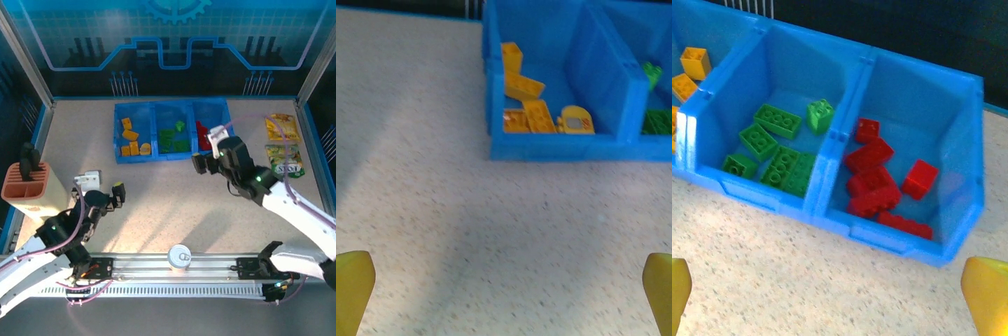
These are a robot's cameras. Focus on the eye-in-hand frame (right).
- The legos seen at (775, 143) — depth? Measure in centimetres. Leave out the unit.
= 36.9
- The red bricks seen at (876, 155) — depth? Measure in centimetres. Leave out the unit.
= 38.5
- The blue tray seen at (897, 241) — depth? Measure in centimetres. Leave out the unit.
= 29.4
- The green bricks seen at (757, 140) — depth? Measure in centimetres. Leave out the unit.
= 37.2
- Point (919, 118) — depth? Measure in centimetres. Leave out the unit.
= 42.0
- Point (781, 288) — depth? Measure in centimetres. Leave out the unit.
= 29.8
- How much distance lies between the blue tray seen at (897, 241) and point (853, 139), point to point? Measure in centimetres. Leave out the unit.
= 17.4
